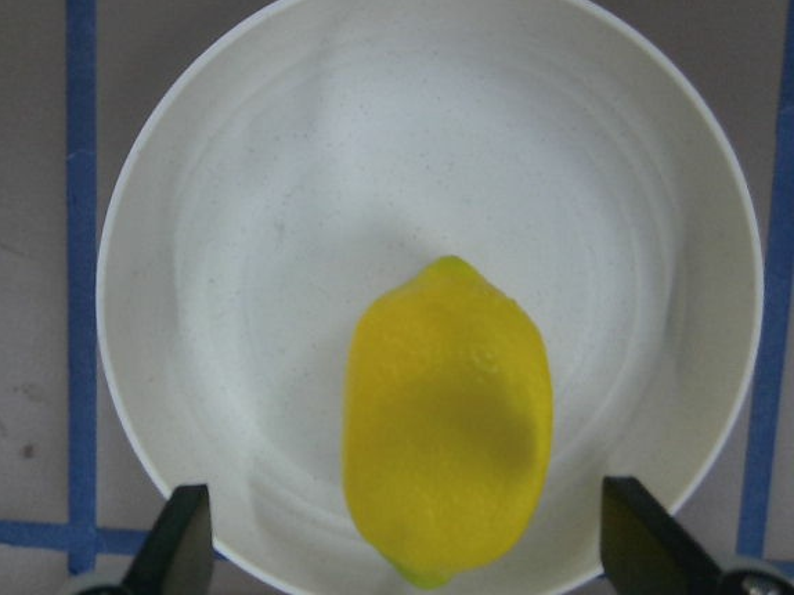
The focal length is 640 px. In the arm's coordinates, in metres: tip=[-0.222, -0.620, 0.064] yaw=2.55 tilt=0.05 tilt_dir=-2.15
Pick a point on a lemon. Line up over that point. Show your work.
Lemon: at (447, 419)
Where the gripper would land: (401, 491)
Gap right in the image ≈ 0.012 m
Gap up in the image ≈ 0.018 m
Image right, in the arm's axes = (cos(yaw), sin(yaw)) = (cos(2.55), sin(2.55)) = (-0.830, 0.558)
Image up, in the arm's axes = (-sin(yaw), cos(yaw)) = (-0.558, -0.830)
Move = gap right × image right + gap up × image up = 0.012 × (-0.830, 0.558) + 0.018 × (-0.558, -0.830) = (-0.020, -0.008) m
Goal = tip + move = (-0.222, -0.620) + (-0.020, -0.008) = (-0.242, -0.628) m
Distance to move = √((-0.020)² + (-0.008)²) = 0.022 m
Lined up already (within 0.02 m)? 0.022 ≥ 0.02, so no
